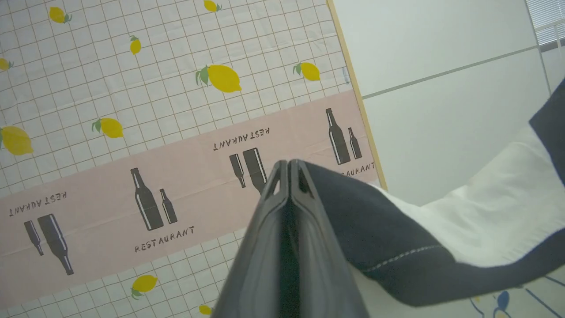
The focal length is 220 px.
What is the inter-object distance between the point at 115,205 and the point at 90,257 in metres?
0.129

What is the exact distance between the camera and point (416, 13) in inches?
22.39

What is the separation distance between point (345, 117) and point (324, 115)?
0.053m

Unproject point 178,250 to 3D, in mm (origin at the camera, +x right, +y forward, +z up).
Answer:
(-227, 479, -219)

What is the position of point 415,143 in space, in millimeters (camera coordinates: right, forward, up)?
(358, 573, 22)

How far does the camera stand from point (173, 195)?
47.6cm

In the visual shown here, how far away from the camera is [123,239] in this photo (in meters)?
0.463

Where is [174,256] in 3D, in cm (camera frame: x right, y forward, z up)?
(-23.6, 47.8, -23.4)

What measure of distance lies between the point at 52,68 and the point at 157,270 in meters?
0.495

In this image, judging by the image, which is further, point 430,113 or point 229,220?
point 430,113

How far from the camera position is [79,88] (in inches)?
17.68

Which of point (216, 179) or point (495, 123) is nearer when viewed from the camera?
point (216, 179)

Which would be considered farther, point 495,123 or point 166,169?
point 495,123

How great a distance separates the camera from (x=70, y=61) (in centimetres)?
44.8

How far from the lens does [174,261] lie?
478 millimetres

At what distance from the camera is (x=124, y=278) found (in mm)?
464

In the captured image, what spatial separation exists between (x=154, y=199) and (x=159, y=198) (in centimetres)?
1.0

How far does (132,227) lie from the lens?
1.528 feet

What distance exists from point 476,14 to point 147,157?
96.2 cm

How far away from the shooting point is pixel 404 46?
0.565m

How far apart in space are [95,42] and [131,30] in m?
0.081
